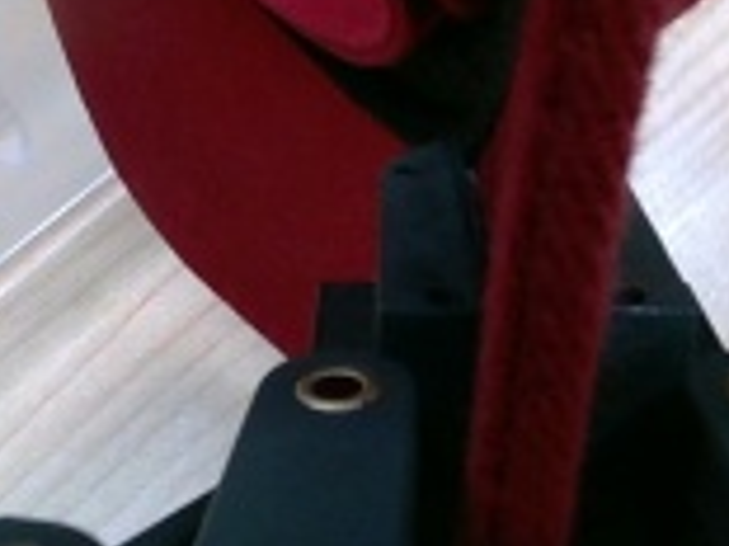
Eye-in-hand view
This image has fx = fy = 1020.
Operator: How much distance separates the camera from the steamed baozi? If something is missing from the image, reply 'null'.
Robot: null
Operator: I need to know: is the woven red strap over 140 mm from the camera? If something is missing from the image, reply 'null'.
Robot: nope
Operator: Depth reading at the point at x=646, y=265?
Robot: 83 mm
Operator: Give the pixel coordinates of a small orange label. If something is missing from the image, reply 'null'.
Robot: null
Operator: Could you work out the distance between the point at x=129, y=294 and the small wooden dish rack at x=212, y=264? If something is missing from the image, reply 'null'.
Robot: null
